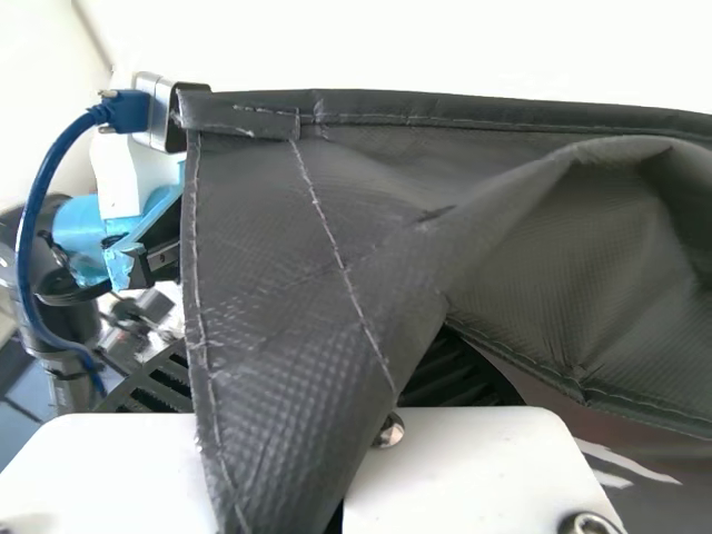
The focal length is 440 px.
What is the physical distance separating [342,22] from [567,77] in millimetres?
335

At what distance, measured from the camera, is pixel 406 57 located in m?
0.631

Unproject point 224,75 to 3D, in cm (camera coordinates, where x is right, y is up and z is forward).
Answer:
(-26.1, 37.6, 85.4)

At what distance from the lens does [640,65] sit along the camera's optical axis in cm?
48.3

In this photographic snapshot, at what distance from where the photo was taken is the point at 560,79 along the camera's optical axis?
53.8 centimetres

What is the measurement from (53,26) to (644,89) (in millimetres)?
1047

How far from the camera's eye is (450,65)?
0.604 metres

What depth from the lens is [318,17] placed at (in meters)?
0.669

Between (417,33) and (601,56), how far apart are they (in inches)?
9.33

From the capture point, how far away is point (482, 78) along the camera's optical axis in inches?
23.25

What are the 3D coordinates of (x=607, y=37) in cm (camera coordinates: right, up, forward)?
(28.1, 25.6, 48.3)

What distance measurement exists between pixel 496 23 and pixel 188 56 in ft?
2.054

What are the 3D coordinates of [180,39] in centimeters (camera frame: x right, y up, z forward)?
(-34.9, 45.0, 85.8)

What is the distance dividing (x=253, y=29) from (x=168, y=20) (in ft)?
0.736

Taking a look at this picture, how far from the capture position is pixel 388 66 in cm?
65.5

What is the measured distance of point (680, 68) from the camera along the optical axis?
0.462 m

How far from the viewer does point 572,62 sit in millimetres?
519
